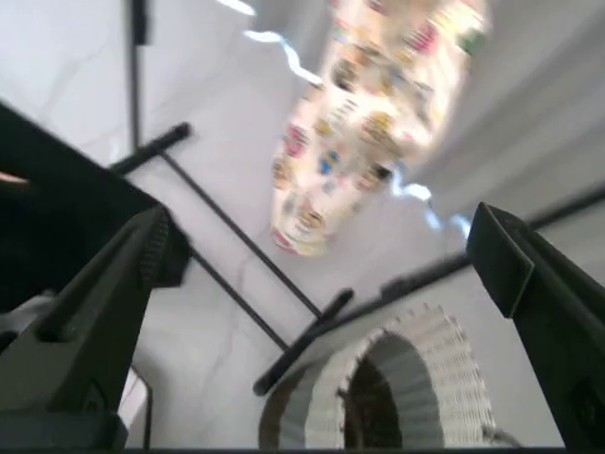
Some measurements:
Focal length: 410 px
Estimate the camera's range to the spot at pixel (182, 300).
111.5 cm

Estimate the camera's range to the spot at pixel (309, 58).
144.5 cm

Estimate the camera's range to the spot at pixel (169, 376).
103.1 cm

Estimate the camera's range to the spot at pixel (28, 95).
116.8 cm

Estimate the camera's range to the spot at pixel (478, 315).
141.9 cm

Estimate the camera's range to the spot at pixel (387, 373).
106.0 cm

